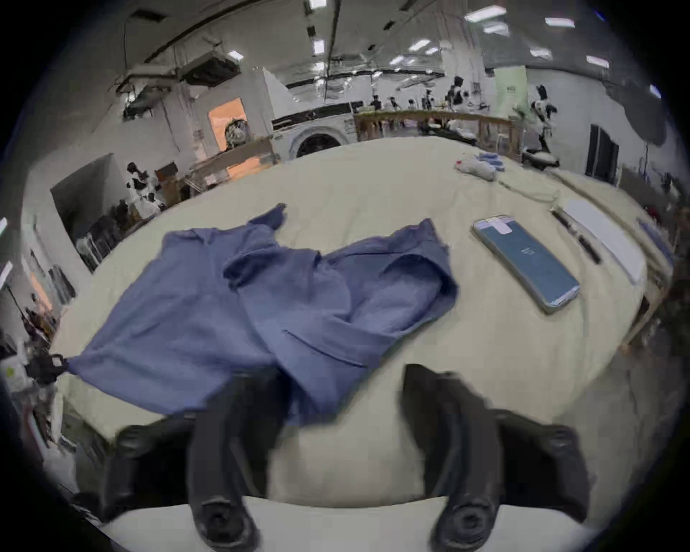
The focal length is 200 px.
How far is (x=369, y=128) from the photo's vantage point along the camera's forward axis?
4.279 feet

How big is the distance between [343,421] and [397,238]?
6.90 inches

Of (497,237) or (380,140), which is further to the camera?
(380,140)

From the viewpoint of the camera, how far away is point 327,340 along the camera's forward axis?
13.5cm

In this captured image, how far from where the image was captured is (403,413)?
113mm

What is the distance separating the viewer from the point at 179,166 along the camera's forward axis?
13.490 feet

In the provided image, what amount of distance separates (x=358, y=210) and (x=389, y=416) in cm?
28.0

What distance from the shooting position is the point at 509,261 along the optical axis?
0.559ft

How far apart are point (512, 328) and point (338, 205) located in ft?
1.018

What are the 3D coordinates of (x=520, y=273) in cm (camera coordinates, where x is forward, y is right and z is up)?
(15.7, 17.8, 0.3)

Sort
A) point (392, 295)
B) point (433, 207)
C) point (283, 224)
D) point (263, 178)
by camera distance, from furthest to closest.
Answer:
point (263, 178) > point (283, 224) > point (433, 207) > point (392, 295)

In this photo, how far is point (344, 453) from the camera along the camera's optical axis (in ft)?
0.327

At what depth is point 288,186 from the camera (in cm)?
50.6

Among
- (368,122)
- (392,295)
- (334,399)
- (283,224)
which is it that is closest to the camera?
(334,399)

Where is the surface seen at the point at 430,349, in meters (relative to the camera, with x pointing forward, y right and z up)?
(0.141, 0.065, -0.056)

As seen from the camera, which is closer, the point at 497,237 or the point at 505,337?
the point at 505,337

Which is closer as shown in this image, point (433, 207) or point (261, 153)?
point (433, 207)

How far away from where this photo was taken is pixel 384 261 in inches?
7.47

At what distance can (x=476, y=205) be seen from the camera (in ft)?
0.877

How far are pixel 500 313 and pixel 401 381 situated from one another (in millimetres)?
106

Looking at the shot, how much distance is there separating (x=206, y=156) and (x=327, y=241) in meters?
7.091

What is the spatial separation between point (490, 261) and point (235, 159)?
5.939ft

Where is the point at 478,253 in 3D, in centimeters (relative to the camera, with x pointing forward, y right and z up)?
(19.6, 14.8, 2.5)
